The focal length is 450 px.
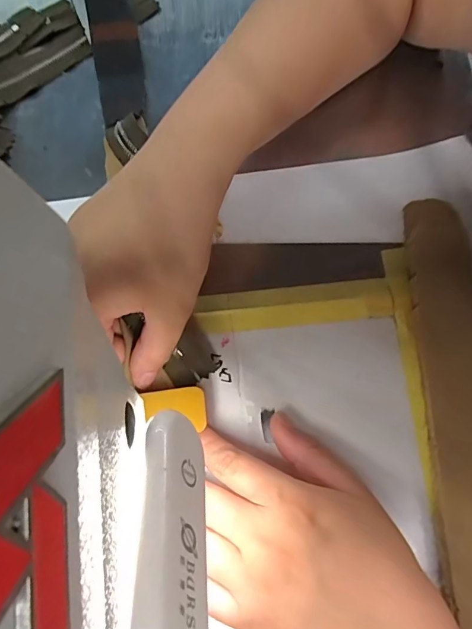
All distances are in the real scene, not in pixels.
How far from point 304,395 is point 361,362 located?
3.8cm

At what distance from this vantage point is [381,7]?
0.919ft

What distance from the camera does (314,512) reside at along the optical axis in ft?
0.63

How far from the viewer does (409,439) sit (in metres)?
0.25

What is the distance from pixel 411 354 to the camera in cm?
26.5

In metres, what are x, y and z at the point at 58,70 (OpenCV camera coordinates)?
(-0.126, -0.171, 0.328)

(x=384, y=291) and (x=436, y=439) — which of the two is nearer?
(x=436, y=439)

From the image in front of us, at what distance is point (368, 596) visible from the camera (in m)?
0.18

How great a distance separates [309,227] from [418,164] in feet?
0.26

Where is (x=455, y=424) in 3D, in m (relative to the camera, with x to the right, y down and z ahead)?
(0.117, 0.060, 0.241)

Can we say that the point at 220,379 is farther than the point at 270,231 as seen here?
No

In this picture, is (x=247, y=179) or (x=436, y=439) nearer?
(x=436, y=439)

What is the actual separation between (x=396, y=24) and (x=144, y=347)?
0.794 feet

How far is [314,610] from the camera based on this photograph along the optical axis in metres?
0.18

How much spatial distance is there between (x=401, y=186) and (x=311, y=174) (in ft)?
0.18

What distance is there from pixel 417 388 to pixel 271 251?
0.12 metres

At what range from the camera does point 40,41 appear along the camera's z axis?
33.7 cm

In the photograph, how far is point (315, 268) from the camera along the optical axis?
0.29 meters

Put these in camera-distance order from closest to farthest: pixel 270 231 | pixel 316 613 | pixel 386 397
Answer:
pixel 316 613, pixel 386 397, pixel 270 231

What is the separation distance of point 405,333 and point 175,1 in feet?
0.96

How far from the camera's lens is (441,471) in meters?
0.23

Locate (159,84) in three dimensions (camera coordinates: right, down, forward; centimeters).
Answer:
(-5.4, -15.8, 32.5)

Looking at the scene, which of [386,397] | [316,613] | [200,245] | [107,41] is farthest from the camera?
[107,41]
